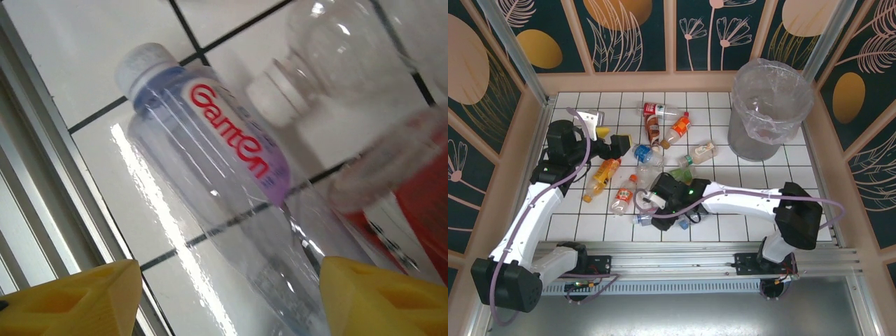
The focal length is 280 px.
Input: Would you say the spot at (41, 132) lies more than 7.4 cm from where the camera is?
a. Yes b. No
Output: a
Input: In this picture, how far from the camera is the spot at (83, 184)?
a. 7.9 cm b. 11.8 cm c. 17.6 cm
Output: c
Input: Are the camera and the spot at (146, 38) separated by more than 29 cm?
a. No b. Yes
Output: a
